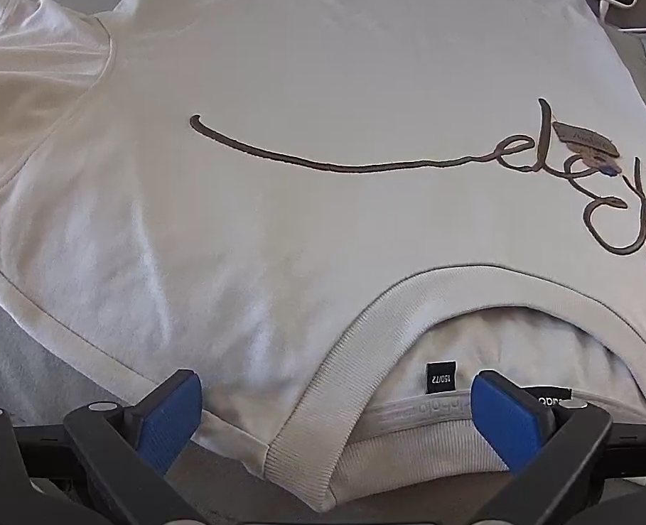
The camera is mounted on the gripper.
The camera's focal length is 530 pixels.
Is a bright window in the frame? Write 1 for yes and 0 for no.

0

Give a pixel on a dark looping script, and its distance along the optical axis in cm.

(607, 195), 25.0 centimeters

